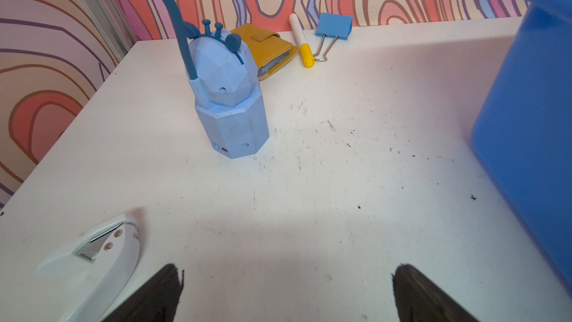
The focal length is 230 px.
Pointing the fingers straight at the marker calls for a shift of 2 centimeters right and 6 centimeters up.
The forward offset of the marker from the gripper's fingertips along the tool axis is 27 centimeters.
